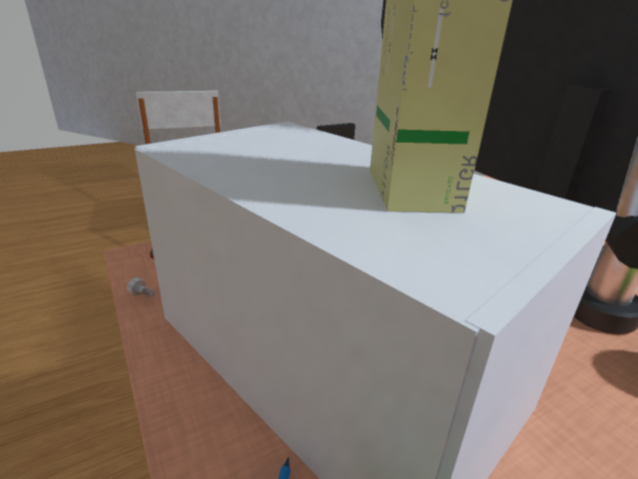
The z-distance from the camera to the bolt seen at column 140, row 287 is 573 mm.
The monitor seen at column 564, row 100 is at a depth of 656 mm.
The distance from the bolt seen at column 140, row 287 to the monitor seen at column 564, row 100 is 713 mm.
The point at column 517, row 184 has a depth from the camera of 793 mm.
